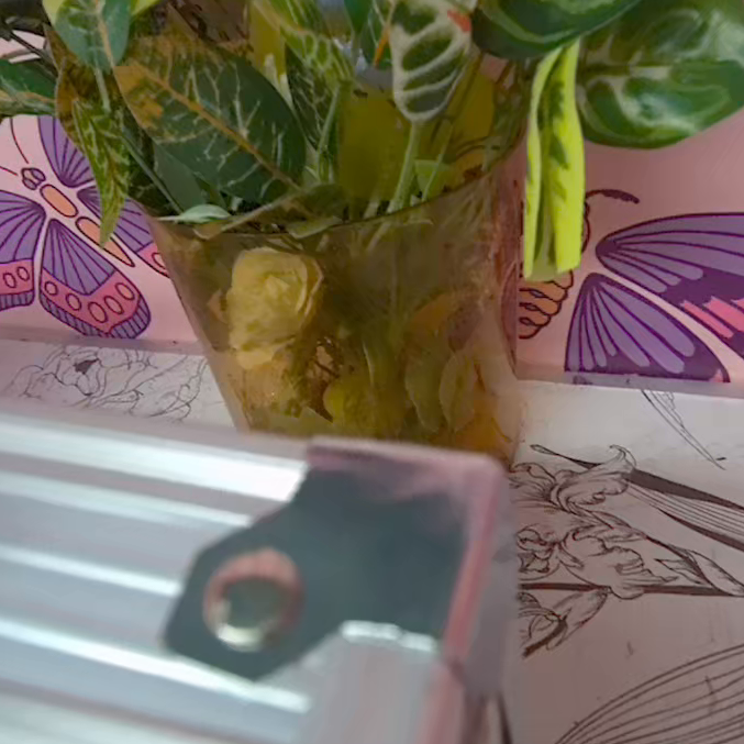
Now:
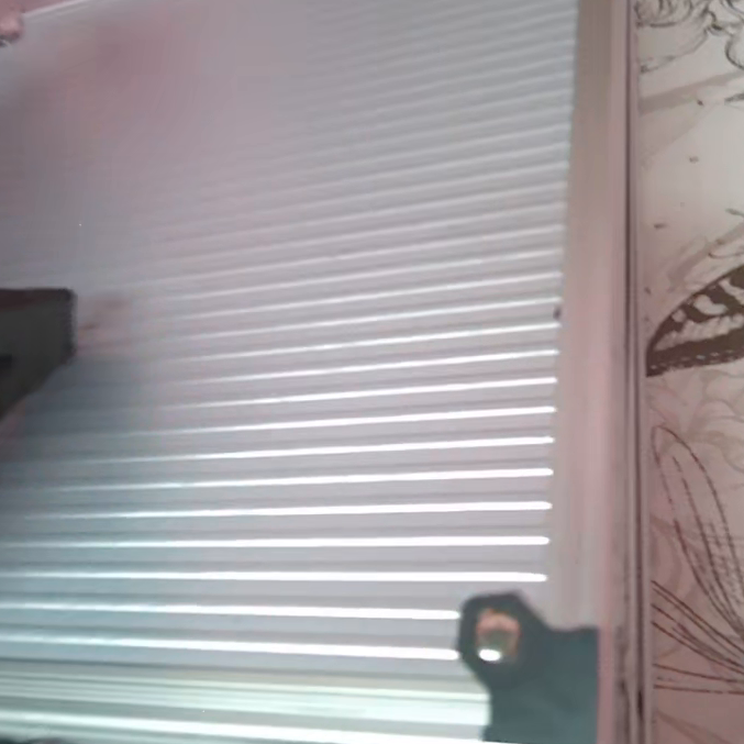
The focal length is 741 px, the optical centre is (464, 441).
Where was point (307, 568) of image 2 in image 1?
out of view
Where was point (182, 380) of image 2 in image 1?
out of view
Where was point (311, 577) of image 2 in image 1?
out of view
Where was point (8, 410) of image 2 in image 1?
out of view
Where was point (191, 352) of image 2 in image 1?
out of view
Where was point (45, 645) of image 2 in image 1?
out of view
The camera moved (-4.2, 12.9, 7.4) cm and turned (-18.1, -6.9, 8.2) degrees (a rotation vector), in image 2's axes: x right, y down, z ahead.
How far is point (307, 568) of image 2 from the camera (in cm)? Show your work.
Match in image 1: out of view, so can't triangulate
Depth ≈ 11.2 cm
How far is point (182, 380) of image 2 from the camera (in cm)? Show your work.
Match in image 1: out of view, so can't triangulate
Depth ≈ 13.9 cm
